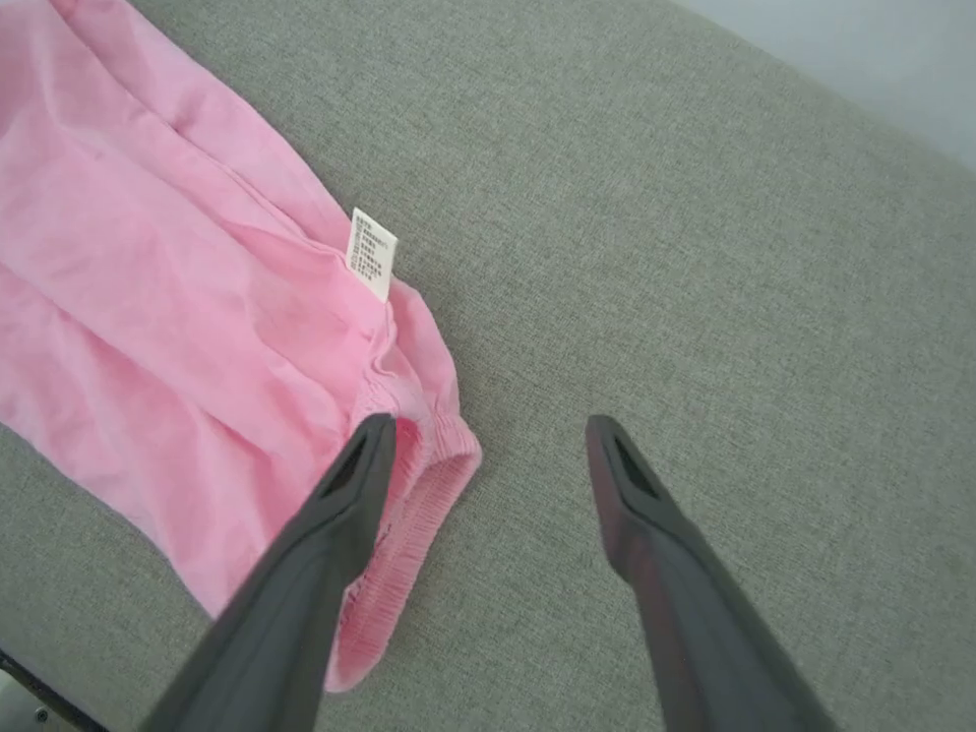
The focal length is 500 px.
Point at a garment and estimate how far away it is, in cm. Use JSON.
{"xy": [99, 232], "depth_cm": 21.4}
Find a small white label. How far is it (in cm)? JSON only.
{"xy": [369, 255], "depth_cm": 21.3}
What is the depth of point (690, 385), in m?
0.233
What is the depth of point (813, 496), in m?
0.225
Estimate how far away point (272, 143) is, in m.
0.237
